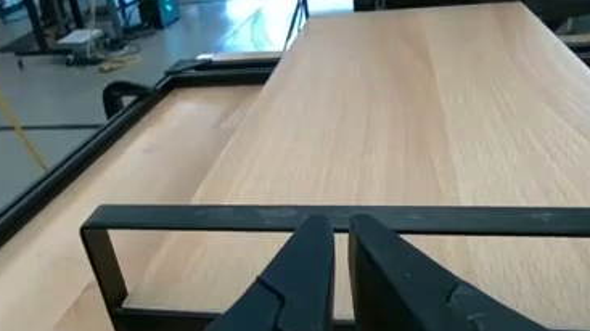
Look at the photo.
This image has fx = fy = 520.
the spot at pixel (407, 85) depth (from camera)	30.6cm.
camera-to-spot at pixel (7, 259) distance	45.0cm.
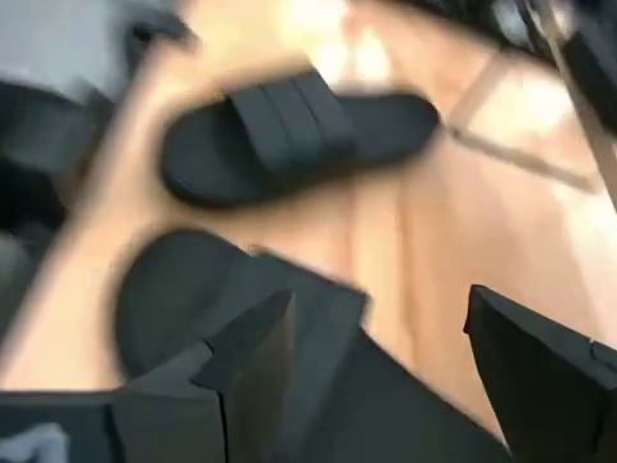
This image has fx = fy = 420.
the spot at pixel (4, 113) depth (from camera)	23.0cm.
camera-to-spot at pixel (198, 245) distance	23.1cm.
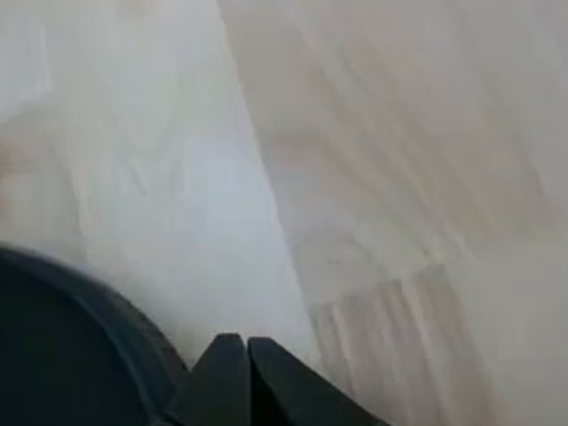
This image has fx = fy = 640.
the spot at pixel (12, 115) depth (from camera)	17.0cm.
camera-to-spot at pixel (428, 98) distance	13.9cm.
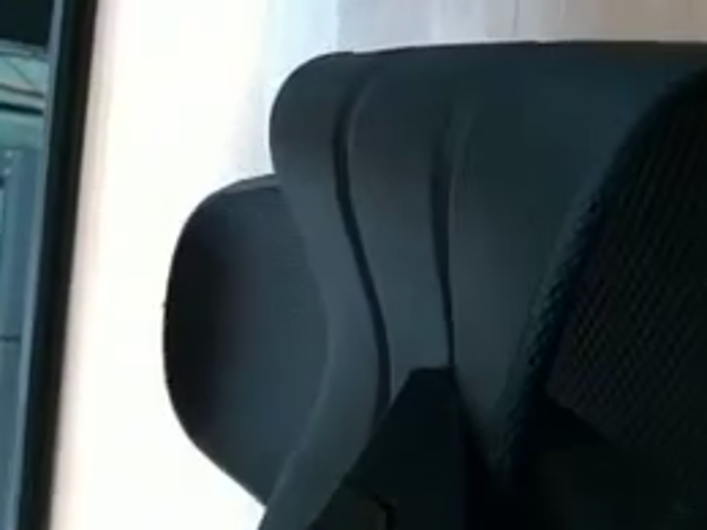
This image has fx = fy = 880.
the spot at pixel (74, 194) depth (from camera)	48.4cm.
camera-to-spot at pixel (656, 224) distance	10.9cm.
